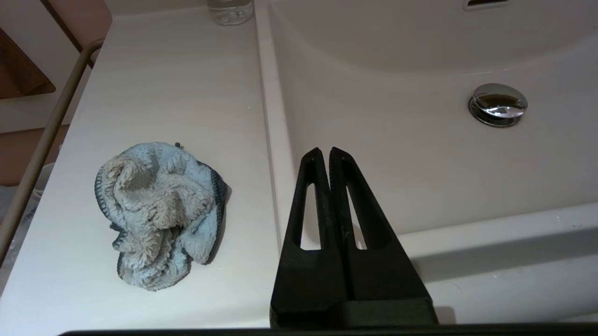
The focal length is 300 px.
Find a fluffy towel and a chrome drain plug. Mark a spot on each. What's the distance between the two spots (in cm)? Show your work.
Fluffy towel: at (159, 210), depth ≈ 21.4 cm
Chrome drain plug: at (497, 101), depth ≈ 34.8 cm
Gap in the image plane ≈ 34.6 cm
Depth gap = 34.8 - 21.4 = 13.4 cm
Distance = √(gap in the image plane² + depth gap²) = √(34.6² + 13.4²) = 37.1 cm
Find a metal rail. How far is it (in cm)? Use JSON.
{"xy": [61, 110], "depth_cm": 39.1}
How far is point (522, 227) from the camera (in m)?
0.177
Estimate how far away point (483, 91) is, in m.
0.360
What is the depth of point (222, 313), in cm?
21.4
